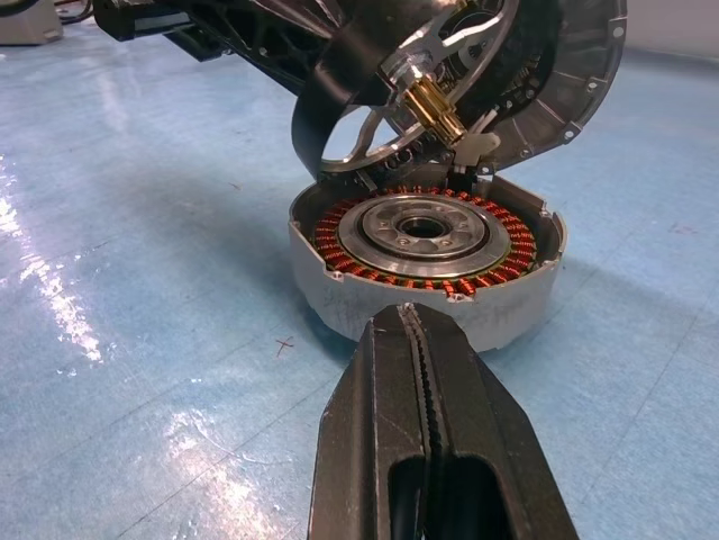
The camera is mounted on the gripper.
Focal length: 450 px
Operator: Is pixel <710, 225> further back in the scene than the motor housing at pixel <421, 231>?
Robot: Yes.
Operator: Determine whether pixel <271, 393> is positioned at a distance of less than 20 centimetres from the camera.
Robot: Yes.
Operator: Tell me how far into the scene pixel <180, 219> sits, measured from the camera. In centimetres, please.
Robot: Roughly 22.1 centimetres.
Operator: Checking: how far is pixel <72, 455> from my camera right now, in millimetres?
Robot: Roughly 121 millimetres.
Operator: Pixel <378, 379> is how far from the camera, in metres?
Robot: Roughly 0.070 metres.
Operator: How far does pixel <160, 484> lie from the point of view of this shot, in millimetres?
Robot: Roughly 115 millimetres.
